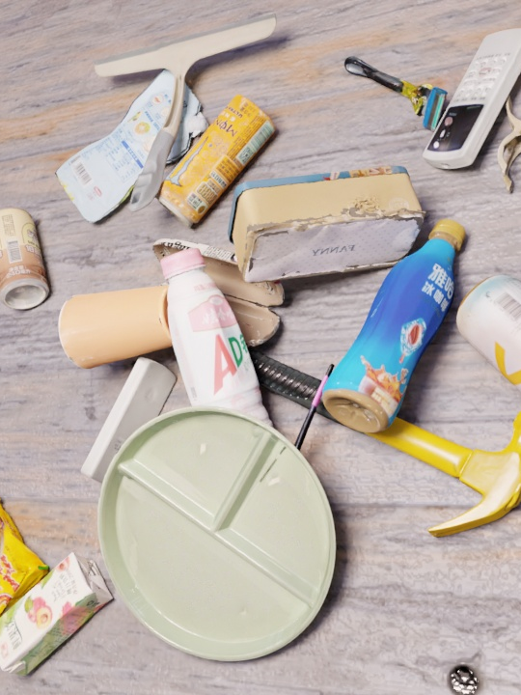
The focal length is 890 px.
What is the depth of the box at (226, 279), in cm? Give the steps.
Opposite edges: (160, 239), (266, 342)
True size ≈ 15.1 cm
Size in the image = √((266 - 160)² + (342 - 239)²) = 148 px
Depth = focal length · true size / size in the image = 890 · 15.1 / 148 = 90.8 cm
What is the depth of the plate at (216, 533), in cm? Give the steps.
Opposite edges: (216, 408), (216, 660)
True size ≈ 22.7 cm
Size in the image = 660 - 408 = 252 px
Depth = focal length · true size / size in the image = 890 · 22.7 / 252 = 80.2 cm
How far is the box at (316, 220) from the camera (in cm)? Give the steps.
Opposite edges: (230, 236), (425, 213)
True size ≈ 18.2 cm
Size in the image = √((425 - 230)² + (236 - 213)²) = 196 px
Depth = focal length · true size / size in the image = 890 · 18.2 / 196 = 82.6 cm
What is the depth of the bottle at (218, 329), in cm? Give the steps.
Opposite edges: (186, 249), (241, 414)
True size ≈ 16.5 cm
Size in the image = √((241 - 186)² + (414 - 249)²) = 174 px
Depth = focal length · true size / size in the image = 890 · 16.5 / 174 = 84.4 cm
